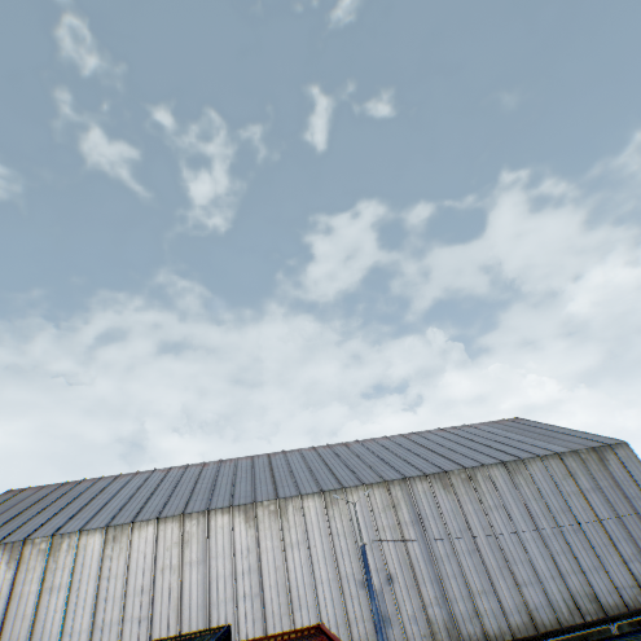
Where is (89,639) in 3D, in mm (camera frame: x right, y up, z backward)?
(-11601, -16264, -19665)

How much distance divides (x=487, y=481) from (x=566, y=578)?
6.67m

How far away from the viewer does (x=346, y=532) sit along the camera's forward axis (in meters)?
24.2

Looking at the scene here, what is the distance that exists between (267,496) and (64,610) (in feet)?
39.1

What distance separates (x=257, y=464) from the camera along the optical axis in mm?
34510

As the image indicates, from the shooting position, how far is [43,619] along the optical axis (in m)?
20.2

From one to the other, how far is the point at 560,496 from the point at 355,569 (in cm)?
1477

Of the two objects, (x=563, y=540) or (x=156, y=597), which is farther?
(x=563, y=540)

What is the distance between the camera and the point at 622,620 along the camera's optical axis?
19567 millimetres

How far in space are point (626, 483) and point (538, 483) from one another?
635cm

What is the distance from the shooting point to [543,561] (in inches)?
932

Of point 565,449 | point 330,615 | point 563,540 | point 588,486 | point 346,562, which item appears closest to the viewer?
point 330,615

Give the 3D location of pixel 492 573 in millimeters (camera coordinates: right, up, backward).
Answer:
(10102, -15077, -23037)

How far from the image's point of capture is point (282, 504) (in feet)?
82.8

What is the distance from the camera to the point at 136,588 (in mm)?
21465

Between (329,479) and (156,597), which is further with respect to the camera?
(329,479)

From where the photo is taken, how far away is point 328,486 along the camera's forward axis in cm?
2689

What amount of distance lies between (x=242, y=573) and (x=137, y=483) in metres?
14.3

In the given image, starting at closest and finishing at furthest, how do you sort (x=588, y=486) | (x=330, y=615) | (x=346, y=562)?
(x=330, y=615) → (x=346, y=562) → (x=588, y=486)

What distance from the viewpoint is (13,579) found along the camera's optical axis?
21.4m

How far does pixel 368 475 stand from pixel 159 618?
48.6 ft

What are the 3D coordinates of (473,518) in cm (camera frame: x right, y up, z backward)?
(972, -1291, -2529)

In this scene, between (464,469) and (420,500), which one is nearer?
(420,500)
